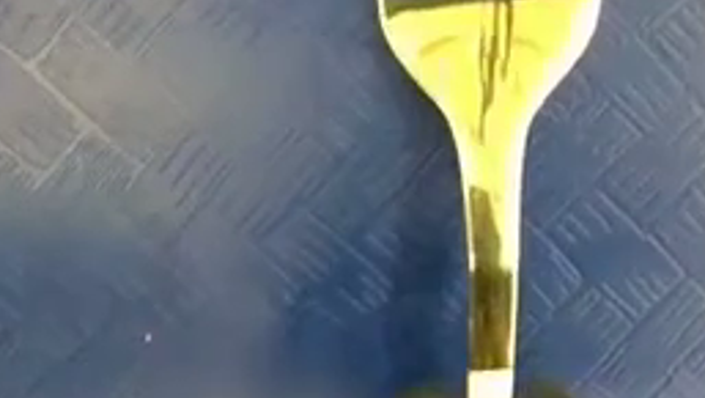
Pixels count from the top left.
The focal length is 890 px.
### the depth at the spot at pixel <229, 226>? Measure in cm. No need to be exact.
11 cm

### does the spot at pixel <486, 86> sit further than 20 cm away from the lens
no

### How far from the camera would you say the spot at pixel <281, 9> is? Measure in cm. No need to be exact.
11 cm

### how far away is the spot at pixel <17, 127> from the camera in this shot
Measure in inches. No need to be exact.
4 in

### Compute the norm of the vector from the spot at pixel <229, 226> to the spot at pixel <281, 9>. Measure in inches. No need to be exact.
1 in

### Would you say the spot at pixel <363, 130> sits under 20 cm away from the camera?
yes

